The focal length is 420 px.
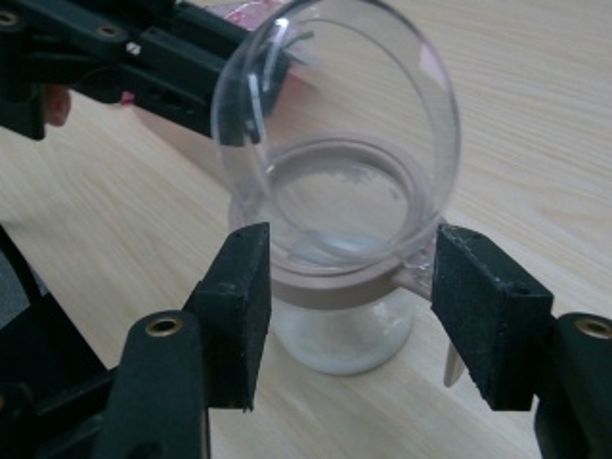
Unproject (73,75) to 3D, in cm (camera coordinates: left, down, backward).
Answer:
(7.0, -4.7, -12.7)

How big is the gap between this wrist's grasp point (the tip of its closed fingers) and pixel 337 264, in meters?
0.034

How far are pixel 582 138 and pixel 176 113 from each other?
0.933ft

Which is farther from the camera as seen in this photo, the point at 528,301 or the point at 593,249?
the point at 593,249

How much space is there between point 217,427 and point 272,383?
0.033 meters

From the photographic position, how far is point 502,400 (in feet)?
0.248

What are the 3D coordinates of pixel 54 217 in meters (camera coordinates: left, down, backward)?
(0.184, -0.009, -0.308)

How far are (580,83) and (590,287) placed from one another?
19.5 cm

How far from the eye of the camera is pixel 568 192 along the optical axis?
26.2cm

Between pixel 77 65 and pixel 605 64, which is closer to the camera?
pixel 77 65

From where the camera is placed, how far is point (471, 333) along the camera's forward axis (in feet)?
0.265

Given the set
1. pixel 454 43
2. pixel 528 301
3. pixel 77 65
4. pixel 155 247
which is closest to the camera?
pixel 528 301

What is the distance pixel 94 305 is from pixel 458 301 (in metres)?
0.237

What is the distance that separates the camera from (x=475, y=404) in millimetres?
194

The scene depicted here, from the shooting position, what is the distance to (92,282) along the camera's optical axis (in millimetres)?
267

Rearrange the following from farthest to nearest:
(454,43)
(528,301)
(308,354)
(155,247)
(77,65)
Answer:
(454,43), (155,247), (308,354), (77,65), (528,301)

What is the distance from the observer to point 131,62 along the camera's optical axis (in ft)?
0.415

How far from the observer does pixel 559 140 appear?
0.954ft

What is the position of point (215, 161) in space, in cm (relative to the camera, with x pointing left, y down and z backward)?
(7.0, -5.2, -32.3)

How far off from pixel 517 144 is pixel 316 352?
0.679ft

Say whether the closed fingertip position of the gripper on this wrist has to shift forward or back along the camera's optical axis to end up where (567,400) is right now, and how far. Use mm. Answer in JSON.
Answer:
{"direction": "back", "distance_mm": 49}

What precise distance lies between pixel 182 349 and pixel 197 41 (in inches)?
4.89

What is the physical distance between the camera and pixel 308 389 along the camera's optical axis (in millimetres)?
209

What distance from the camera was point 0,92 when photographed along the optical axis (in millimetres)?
125

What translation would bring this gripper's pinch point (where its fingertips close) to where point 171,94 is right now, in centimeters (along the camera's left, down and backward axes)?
(5.5, -4.9, -2.1)

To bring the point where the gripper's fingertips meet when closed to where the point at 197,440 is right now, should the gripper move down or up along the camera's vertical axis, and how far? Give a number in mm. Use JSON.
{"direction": "down", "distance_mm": 17}

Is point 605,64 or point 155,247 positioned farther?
point 605,64
